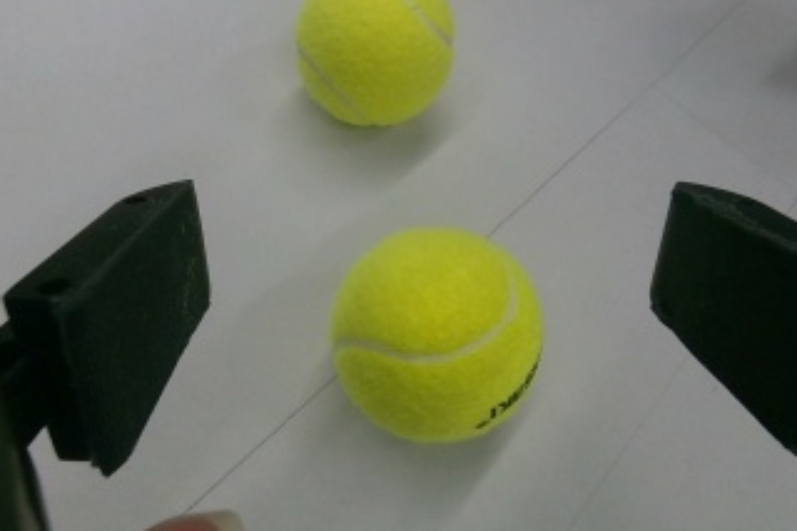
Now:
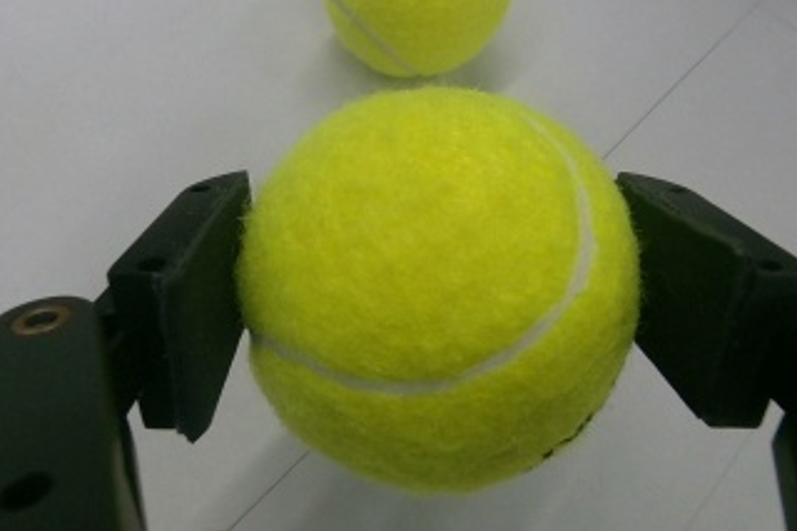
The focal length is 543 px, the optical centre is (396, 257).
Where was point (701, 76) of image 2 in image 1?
[606, 139]
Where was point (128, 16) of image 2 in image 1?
[119, 58]
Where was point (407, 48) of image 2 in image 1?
[364, 102]
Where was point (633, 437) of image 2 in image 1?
[542, 430]
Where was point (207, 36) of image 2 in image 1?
[191, 80]
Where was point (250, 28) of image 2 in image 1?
[229, 76]
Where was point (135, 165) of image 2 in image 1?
[121, 187]
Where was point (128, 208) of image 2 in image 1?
hidden
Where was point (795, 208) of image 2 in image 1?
hidden
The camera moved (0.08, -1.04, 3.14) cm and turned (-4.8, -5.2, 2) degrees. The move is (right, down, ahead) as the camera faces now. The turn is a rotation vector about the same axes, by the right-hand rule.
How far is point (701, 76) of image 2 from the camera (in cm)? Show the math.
Same point in image 1: (606, 139)
Lens distortion: small
Corrected for the turn = (606, 139) rotated by (4.8, 5.2, -2) degrees = (665, 76)
Parallax in x = 665 − 701 = -36 px
Pixels from centre = 665 − 396 = 269 px
Depth = (focal length × move right − pixels from centre × move ahead) / parallax = (543 × 0.08 − 269 × 3.14) / (-36) = (43.44 − 844.66) / (-36) = -801.22 / (-36) = 22.3 cm
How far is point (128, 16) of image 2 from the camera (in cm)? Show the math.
Same point in image 1: (119, 58)
Lens distortion: small
Corrected for the turn = (119, 58) rotated by (4.8, 5.2, -2) degrees = (163, 23)
Parallax in x = 163 − 128 = 35 px
Pixels from centre = 163 − 396 = -233 px
Depth = (focal length × move right − pixels from centre × move ahead) / parallax = (543 × 0.08 − (-233) × 3.14) / 35 = (43.44 − (-731.62)) / 35 = 775.06 / 35 = 22.1 cm
